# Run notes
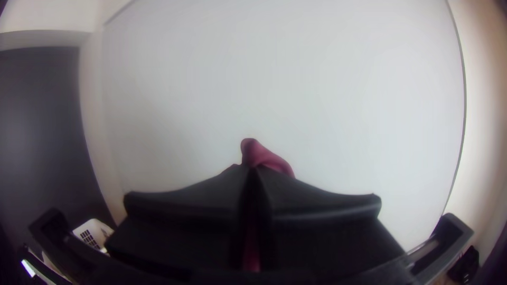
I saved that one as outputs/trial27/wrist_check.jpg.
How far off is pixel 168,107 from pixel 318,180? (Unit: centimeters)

about 60.5 cm

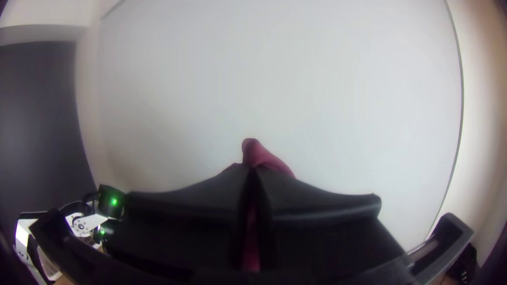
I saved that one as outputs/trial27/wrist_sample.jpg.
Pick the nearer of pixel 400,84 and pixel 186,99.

pixel 400,84

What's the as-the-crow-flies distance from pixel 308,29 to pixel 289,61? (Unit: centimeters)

about 11.5 cm

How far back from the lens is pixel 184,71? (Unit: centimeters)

about 59.4 cm

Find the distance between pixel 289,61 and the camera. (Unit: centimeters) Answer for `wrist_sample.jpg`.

about 50.3 cm

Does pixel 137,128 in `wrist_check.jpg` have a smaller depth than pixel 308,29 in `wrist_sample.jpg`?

no

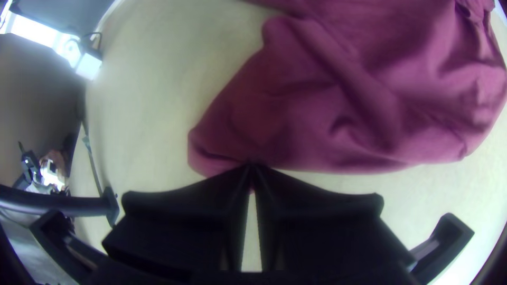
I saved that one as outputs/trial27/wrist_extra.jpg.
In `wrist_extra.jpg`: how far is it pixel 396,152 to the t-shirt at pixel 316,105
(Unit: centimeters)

about 6.3 cm

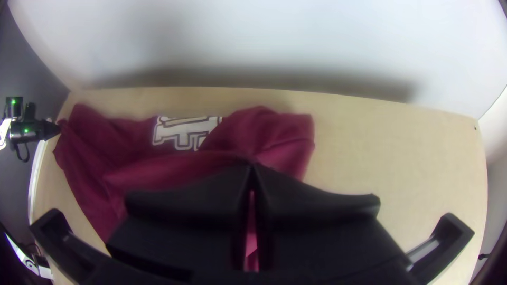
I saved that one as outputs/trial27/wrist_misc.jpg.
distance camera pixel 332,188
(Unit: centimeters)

about 14.8 cm

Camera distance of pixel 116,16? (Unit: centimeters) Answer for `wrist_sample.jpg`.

about 64.9 cm

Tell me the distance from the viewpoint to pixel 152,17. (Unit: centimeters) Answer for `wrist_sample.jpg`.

about 58.9 cm

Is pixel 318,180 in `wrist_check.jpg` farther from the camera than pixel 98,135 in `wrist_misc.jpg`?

yes

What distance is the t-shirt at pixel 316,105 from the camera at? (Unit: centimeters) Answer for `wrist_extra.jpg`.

about 11.2 cm

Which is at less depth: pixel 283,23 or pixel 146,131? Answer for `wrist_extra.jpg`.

pixel 283,23

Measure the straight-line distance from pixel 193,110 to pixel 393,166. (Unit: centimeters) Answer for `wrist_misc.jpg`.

about 24.4 cm

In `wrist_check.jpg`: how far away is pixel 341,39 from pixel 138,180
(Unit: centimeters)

about 112.1 cm

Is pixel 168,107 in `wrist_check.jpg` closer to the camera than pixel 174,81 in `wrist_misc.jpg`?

no

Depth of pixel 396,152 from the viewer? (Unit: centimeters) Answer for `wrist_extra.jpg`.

about 8.7 cm

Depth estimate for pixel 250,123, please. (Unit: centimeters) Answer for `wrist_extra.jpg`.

about 12.6 cm

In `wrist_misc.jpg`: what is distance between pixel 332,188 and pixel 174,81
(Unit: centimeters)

about 44.3 cm

